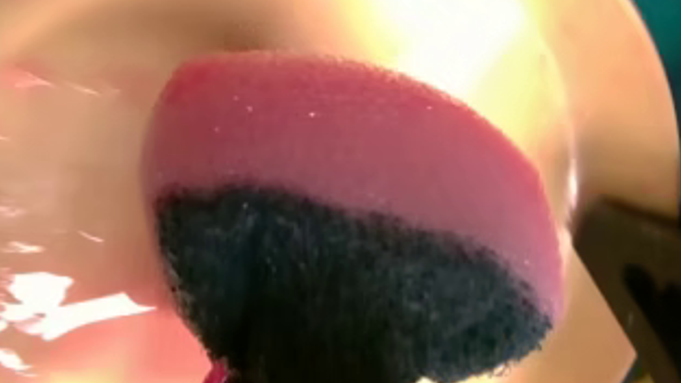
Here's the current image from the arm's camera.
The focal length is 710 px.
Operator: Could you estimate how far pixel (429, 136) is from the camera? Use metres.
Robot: 0.083 m
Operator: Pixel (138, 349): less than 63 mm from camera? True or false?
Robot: false
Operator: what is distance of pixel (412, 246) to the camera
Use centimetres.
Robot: 7.6 cm
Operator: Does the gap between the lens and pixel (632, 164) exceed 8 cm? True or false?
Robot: true
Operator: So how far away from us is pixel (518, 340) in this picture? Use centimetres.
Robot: 8.3 cm
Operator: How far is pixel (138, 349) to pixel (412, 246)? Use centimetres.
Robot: 8.5 cm
